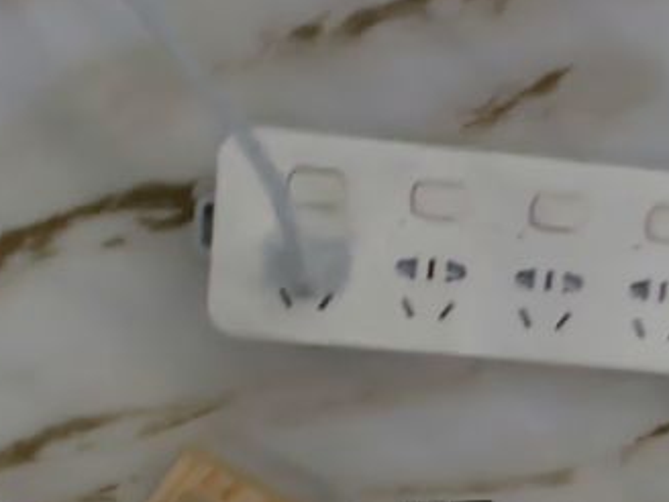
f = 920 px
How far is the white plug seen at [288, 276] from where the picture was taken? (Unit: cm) 32.2 cm
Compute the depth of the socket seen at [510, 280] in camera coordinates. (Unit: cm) 31.9 cm
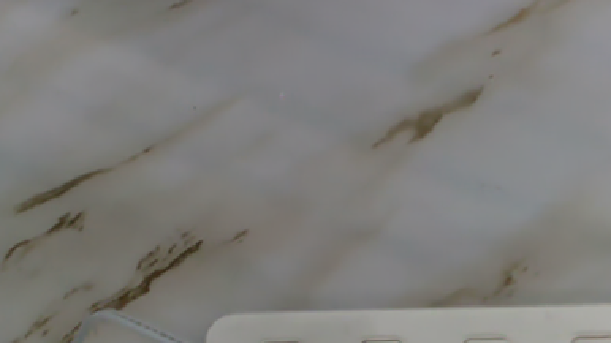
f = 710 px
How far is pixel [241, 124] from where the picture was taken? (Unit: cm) 34.6 cm
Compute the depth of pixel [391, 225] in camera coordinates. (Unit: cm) 33.2 cm
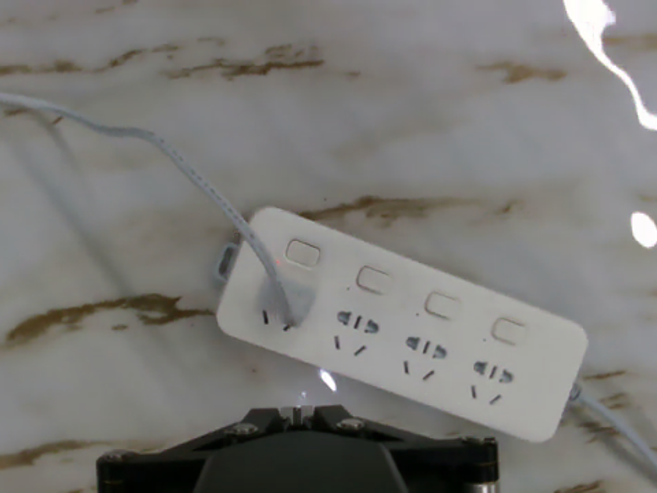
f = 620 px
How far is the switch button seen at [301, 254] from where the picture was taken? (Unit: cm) 33.1 cm
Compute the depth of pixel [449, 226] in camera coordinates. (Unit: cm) 37.6 cm
